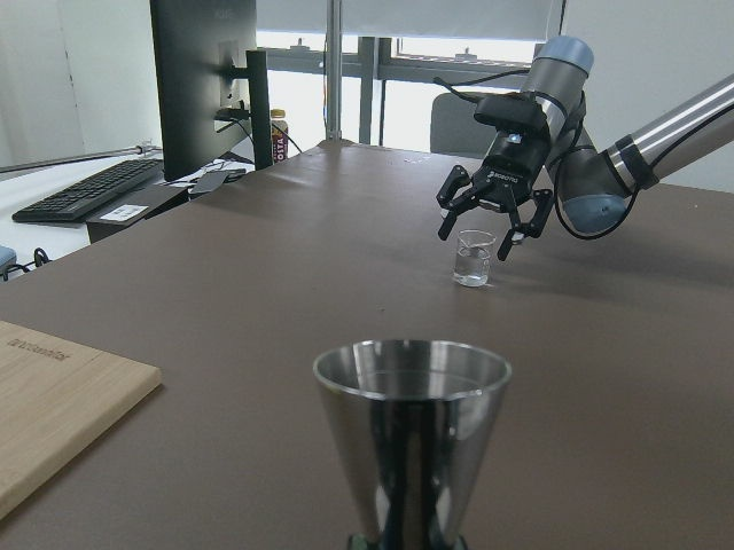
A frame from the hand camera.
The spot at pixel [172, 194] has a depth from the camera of 109 cm.
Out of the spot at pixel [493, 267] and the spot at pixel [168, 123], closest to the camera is the spot at pixel [493, 267].
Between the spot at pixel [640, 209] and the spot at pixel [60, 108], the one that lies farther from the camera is the spot at pixel [60, 108].
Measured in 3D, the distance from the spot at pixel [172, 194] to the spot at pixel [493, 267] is 69 cm.
